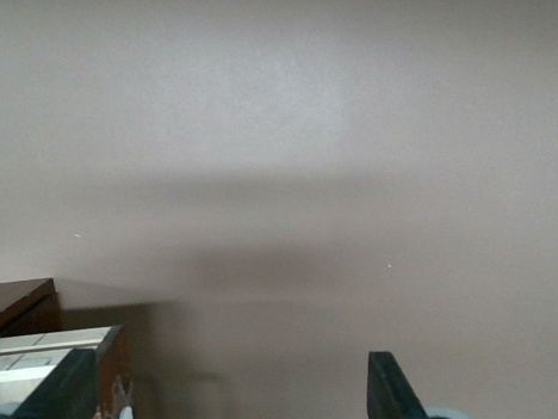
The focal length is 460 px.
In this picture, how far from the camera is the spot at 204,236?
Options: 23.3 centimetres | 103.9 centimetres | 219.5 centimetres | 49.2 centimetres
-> 49.2 centimetres
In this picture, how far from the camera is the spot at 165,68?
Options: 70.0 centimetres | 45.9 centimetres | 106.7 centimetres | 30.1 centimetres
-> 45.9 centimetres
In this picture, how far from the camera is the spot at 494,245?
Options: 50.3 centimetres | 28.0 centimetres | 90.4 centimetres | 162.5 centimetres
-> 50.3 centimetres
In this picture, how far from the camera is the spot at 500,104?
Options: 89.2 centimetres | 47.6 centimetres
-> 47.6 centimetres
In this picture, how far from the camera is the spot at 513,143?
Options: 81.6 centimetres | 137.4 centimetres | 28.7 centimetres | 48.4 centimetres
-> 48.4 centimetres
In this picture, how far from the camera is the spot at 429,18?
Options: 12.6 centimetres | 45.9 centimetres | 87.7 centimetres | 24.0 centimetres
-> 45.9 centimetres
